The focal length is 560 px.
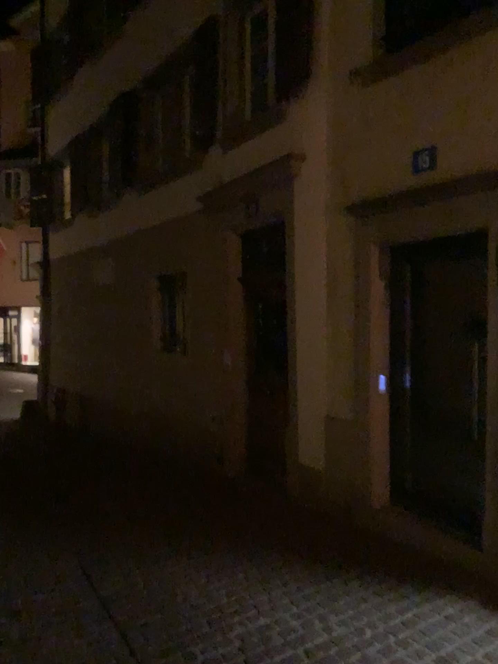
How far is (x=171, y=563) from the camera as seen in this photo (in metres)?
3.81

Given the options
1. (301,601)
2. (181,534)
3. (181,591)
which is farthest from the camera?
(181,534)

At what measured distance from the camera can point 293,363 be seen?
479 centimetres

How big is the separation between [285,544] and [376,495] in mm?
783

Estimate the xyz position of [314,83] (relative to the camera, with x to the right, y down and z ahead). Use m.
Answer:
(0.52, -1.90, 4.39)

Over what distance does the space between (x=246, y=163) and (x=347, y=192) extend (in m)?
1.02

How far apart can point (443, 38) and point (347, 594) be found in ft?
11.3

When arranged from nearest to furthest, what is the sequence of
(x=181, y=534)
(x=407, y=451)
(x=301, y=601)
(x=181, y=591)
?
(x=301, y=601) → (x=181, y=591) → (x=407, y=451) → (x=181, y=534)

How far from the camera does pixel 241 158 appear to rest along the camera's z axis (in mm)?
4844

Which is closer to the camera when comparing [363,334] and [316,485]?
[363,334]

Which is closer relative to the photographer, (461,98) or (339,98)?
(461,98)

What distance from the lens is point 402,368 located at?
13.2 feet

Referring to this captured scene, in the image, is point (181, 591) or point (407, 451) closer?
point (181, 591)

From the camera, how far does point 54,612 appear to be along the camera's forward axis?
324cm

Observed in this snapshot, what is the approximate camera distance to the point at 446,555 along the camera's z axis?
3.53 m

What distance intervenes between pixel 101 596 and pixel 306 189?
3.34 m

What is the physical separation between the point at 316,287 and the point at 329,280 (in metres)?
0.26

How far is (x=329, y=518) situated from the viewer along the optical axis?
173 inches

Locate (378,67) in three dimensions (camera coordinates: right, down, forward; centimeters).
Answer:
(92, -182, 394)

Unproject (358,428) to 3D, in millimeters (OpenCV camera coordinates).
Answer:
(841, 789, 4262)

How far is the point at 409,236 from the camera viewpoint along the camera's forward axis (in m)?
3.80

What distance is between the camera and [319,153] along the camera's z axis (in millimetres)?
4516

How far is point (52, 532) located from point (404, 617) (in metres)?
2.88
